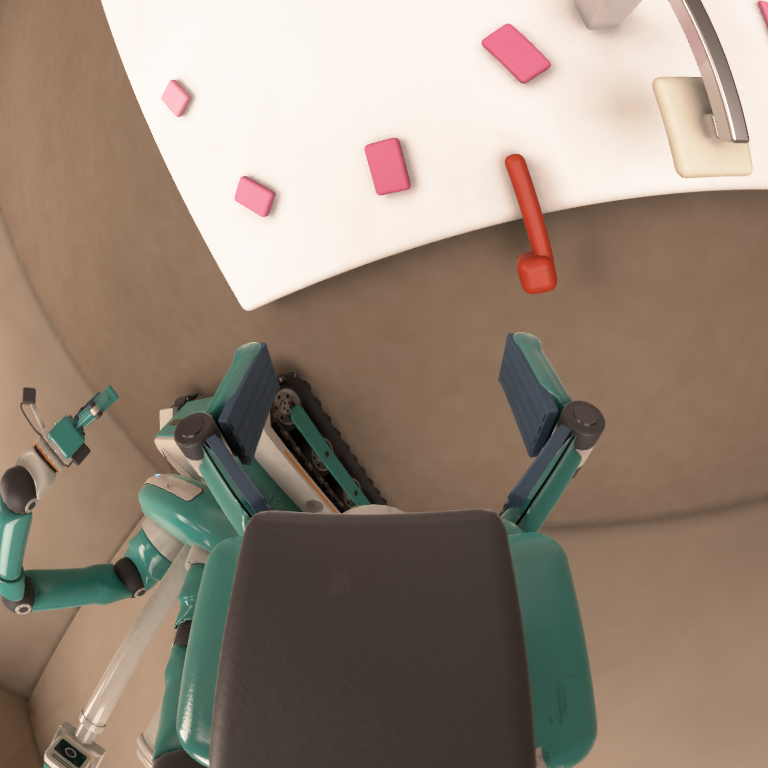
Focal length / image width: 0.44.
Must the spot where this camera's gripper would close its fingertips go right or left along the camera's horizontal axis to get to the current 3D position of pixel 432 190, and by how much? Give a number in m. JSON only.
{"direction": "right", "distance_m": 0.050}

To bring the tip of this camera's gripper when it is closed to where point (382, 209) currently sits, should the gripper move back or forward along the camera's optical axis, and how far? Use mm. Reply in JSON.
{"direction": "forward", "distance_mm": 204}

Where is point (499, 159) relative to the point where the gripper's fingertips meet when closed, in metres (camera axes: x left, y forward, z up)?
(-0.112, 0.128, 0.211)

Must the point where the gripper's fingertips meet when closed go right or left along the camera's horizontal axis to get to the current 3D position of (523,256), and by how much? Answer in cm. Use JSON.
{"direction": "right", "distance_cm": 13.7}

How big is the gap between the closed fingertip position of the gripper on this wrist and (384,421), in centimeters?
52.3

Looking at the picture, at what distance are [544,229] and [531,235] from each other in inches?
0.57

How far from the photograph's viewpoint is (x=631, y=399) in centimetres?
42.7

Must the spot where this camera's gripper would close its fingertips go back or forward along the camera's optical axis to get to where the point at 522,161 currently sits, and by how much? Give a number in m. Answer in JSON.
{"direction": "forward", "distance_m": 0.098}

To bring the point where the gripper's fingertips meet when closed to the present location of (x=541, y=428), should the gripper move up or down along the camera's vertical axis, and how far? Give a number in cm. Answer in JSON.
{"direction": "down", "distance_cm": 2.4}

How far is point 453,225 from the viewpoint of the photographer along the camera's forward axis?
327 millimetres

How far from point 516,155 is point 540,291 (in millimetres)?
134

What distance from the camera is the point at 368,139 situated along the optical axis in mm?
291

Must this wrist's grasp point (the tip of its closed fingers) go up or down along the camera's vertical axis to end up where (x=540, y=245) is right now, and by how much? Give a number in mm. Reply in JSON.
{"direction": "up", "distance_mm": 121}

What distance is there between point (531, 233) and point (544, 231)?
0.043ft

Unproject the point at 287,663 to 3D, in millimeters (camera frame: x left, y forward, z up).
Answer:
(9, 23, -26)

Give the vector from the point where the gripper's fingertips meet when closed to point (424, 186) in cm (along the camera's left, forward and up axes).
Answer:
(-4.1, 17.3, 19.8)

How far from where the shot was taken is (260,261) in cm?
43.9

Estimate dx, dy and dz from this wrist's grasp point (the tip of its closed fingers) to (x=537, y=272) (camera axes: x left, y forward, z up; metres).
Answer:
(-0.145, 0.148, 0.096)

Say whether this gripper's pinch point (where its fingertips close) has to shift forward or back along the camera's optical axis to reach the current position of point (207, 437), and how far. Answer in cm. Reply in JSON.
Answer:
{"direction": "back", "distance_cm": 4.4}

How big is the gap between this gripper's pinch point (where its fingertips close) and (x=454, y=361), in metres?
0.389
